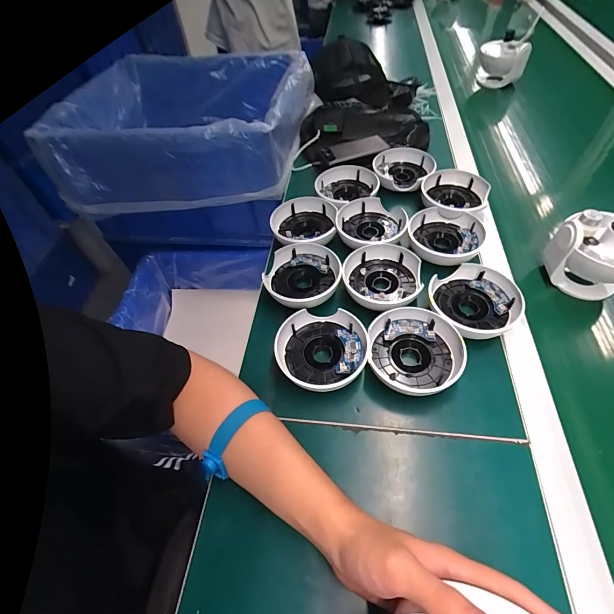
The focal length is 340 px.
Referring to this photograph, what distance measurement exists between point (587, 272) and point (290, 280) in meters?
0.417

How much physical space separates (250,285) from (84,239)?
904 millimetres

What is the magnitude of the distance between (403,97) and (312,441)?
0.860 meters

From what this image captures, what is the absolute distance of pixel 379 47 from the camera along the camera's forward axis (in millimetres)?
1488

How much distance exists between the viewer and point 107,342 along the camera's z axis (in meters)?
0.312

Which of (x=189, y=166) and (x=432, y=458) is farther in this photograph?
(x=189, y=166)

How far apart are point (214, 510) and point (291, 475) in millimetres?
113

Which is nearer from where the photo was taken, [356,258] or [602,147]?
[356,258]

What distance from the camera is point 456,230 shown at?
1.861 ft

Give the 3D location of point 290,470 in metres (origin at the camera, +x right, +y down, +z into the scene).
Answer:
(-0.016, 0.152, 0.311)

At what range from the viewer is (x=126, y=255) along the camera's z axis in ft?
2.964

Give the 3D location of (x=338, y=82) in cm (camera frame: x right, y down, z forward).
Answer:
(8.8, -63.0, 94.0)

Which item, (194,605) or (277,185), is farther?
(277,185)

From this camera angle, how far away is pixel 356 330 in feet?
1.468

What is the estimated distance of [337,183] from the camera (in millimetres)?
667

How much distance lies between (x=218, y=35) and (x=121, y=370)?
1.043m

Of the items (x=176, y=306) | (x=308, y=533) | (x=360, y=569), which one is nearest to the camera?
(x=360, y=569)

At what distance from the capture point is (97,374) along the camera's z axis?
0.293 m

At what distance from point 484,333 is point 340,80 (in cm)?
84.2

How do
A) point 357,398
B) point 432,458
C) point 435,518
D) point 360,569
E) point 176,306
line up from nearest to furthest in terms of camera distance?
point 360,569
point 435,518
point 432,458
point 357,398
point 176,306

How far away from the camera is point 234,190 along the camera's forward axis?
2.236 ft

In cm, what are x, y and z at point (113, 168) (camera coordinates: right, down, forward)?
(-38.8, -27.8, 67.3)

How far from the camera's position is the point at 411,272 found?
0.521m
